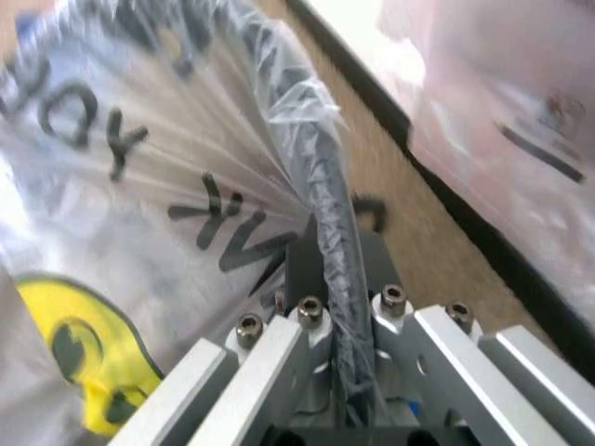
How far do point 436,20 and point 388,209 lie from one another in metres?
0.249

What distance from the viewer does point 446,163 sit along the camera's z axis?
0.615 ft

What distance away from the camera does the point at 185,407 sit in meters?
0.064

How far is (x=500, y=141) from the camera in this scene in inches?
6.24

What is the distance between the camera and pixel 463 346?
70 mm

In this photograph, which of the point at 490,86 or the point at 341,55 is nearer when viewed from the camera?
the point at 490,86

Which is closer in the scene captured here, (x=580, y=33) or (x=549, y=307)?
(x=580, y=33)

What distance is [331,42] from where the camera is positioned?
1.679 feet

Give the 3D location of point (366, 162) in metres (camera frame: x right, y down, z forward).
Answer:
(0.107, -0.072, 0.449)

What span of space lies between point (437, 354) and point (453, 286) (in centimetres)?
32.5

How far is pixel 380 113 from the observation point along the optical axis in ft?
1.483

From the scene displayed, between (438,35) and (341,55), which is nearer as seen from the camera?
(438,35)

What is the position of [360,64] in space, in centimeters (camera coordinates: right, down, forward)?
(9.9, -18.4, 45.5)

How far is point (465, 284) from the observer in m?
0.354

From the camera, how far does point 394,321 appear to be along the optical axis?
92 millimetres

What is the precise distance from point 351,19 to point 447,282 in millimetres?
296

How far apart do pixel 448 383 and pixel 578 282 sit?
126 mm

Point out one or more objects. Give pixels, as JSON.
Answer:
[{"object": "garbage bag", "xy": [139, 186]}]
